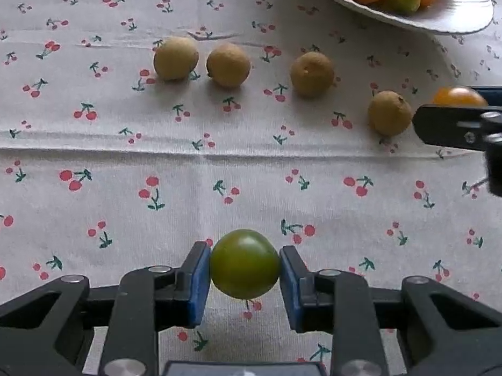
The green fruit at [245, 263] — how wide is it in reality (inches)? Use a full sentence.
The green fruit at [245, 263] is approximately 1.0 in in width.
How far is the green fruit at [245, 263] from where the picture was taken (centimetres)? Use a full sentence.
The distance between the lens and the green fruit at [245, 263] is 14.0 cm.
